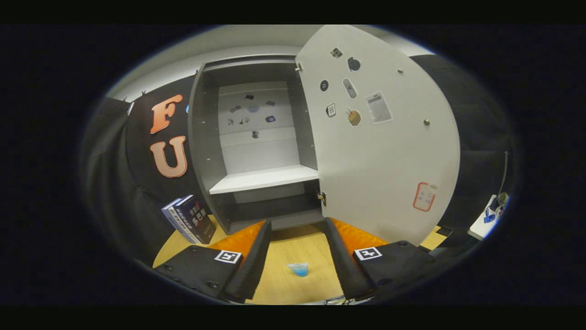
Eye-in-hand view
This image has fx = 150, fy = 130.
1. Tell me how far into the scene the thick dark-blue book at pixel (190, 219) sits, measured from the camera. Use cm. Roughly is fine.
~48 centimeters.
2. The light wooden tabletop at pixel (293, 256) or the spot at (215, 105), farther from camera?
The spot at (215, 105).
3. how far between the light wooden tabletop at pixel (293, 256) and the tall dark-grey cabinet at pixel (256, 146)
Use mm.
~570 millimeters.
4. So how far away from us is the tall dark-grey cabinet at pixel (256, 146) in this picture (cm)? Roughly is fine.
~70 centimeters.
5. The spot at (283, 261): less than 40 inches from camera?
Yes.
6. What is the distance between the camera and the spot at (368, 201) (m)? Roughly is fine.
~0.28 meters.
